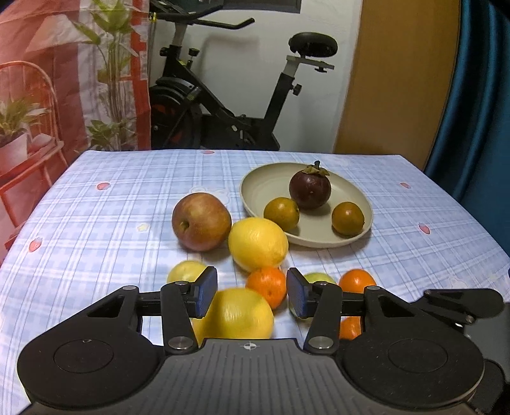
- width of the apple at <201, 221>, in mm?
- 63 millimeters
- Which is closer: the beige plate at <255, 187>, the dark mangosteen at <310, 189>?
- the dark mangosteen
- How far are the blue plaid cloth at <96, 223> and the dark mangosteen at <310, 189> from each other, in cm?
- 29.3 centimeters
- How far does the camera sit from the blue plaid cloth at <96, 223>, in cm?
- 27.8 centimeters
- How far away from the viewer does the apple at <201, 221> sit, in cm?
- 23.3 centimeters
